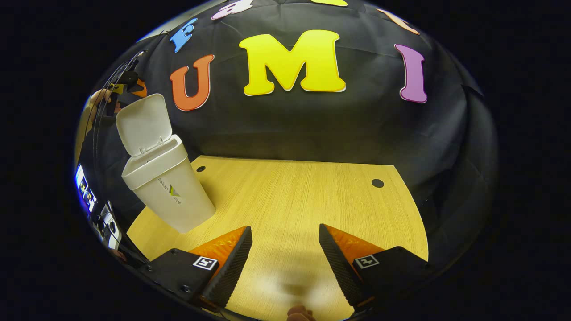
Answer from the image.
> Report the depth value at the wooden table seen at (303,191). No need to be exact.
Approx. 0.47 m.
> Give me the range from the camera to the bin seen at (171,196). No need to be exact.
Approx. 0.27 m.
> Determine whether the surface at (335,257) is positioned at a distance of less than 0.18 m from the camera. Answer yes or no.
Yes.
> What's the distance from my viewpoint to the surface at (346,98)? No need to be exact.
Approx. 0.40 m.
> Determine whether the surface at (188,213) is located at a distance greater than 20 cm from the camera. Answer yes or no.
Yes.
